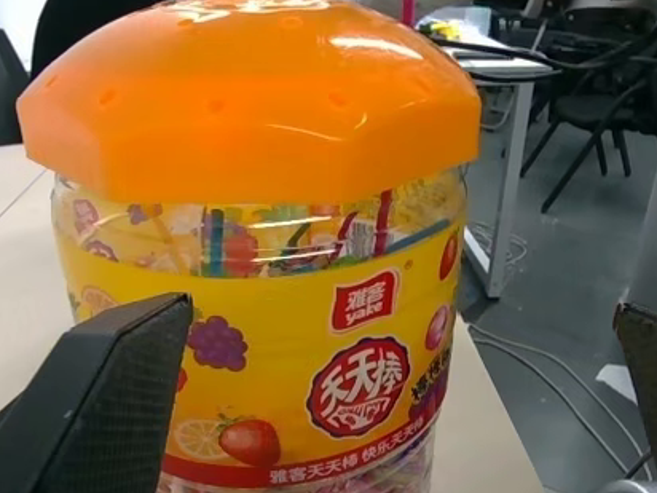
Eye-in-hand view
Between the point at column 586, row 35 and the point at column 155, row 334, which is nearer the lens?
Answer: point at column 155, row 334
Estimate the camera's range to the point at column 432, row 63. (Unit: mm) Just the number.
Answer: 170
farther from camera: the point at column 337, row 276 or the point at column 235, row 484?
Answer: point at column 235, row 484
Camera-to-point at column 211, row 7 range? (Unit: mm) Just the number.
Answer: 185
Calculate the distance from the point at column 235, row 484 to the point at column 586, row 35. (Unit: mm) Just the number.
Answer: 394
So how far away from us is the point at column 74, row 356 in this picture? (Unit: mm) Just the number.
Answer: 71
